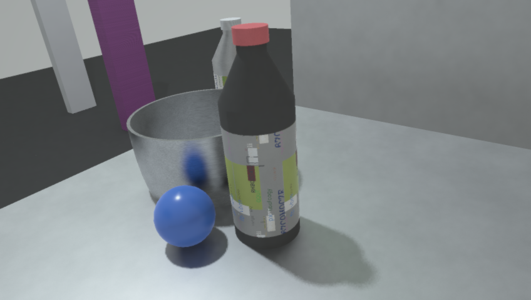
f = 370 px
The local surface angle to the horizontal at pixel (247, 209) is 90°.
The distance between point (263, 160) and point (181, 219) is 95 millimetres.
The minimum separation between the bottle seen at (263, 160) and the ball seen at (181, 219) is 17 millimetres.
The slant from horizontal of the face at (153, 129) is 88°.
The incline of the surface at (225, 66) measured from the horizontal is 88°.
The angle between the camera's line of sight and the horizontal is 27°.
